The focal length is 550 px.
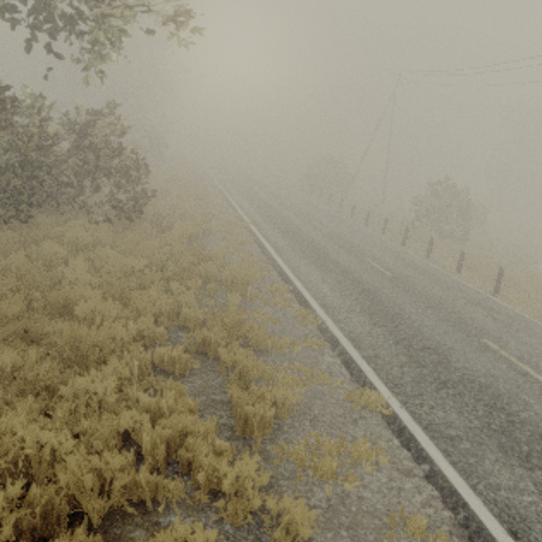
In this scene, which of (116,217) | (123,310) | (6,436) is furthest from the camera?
(116,217)

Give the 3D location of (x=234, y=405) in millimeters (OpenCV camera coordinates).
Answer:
(-464, 1623, 7280)

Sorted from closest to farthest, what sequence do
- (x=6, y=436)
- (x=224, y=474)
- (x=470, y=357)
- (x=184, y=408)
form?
(x=6, y=436), (x=224, y=474), (x=184, y=408), (x=470, y=357)

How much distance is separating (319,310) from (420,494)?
19.7ft

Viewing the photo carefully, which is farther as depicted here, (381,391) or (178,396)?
(381,391)

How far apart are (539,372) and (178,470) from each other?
26.2 feet

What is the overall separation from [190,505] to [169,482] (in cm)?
39

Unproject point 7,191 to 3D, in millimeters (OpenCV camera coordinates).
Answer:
(-6853, -2110, 14003)

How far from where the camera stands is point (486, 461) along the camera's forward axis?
7.44 m

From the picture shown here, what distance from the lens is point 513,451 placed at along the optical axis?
7.82 meters

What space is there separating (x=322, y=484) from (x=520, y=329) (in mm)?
9952

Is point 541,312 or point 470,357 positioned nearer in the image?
point 470,357

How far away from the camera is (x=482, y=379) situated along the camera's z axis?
10175 mm

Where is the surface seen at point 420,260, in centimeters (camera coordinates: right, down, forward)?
(605, -57, 2270)

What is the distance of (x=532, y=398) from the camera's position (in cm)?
979

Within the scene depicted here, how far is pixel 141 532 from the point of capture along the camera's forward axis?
5.27 metres

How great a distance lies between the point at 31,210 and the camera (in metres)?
14.8

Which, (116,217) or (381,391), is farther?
(116,217)

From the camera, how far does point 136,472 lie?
6071mm
